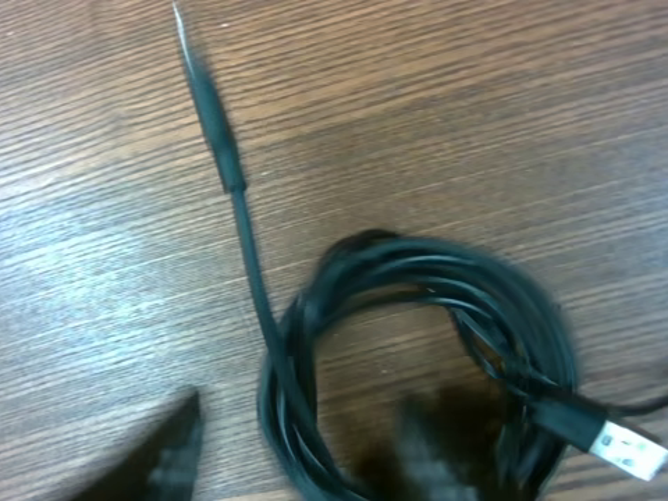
need distance the spot at pixel [199, 99] to the spot at pixel [67, 49]
A) 100 millimeters
B) 287 millimeters
C) 59 millimeters
D) 170 millimeters
C

need distance the spot at pixel [203, 336] to the spot at pixel [443, 362]
A) 43 millimeters
B) 84 millimeters
C) 166 millimeters
D) 326 millimeters
B

need distance the spot at pixel [176, 422] to the spot at pixel [547, 387]
A) 116 millimeters
B) 68 millimeters
C) 336 millimeters
D) 197 millimeters
A

please estimate depth for the spot at pixel [443, 362]
A) 105 millimeters
B) 156 millimeters
B

i need the depth for the spot at pixel [203, 336]
A) 88 millimeters
B) 160 millimeters
B

From this vantage point, how far off is the spot at pixel [176, 422]?
A) 74 millimeters
B) 35 millimeters
C) 16 millimeters
D) 159 millimeters
A

Compared to the spot at pixel [547, 387], how much farther from the lens is the spot at pixel [199, 99]?
A) 51 millimeters
B) 25 millimeters
C) 6 millimeters
D) 12 millimeters
B

Can you tell how far the spot at pixel [562, 298] is from the camera?
A) 81 millimeters
B) 307 millimeters
C) 157 millimeters
C

